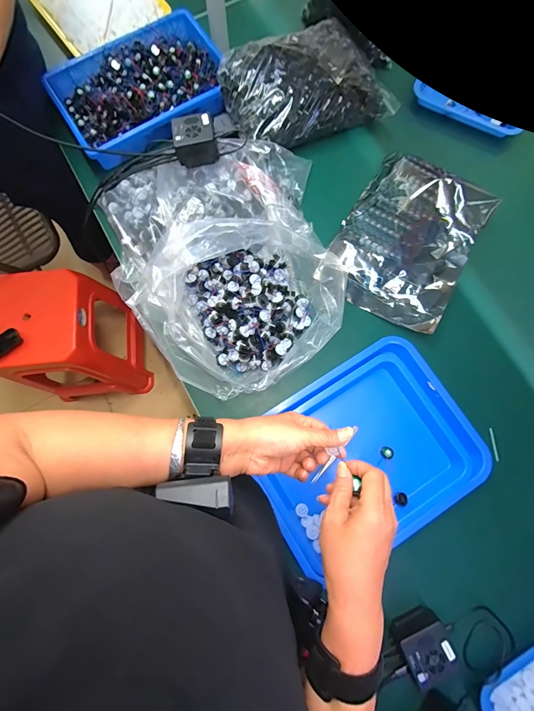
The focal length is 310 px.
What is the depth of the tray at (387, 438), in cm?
56.0
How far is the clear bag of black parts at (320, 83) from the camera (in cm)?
67.1
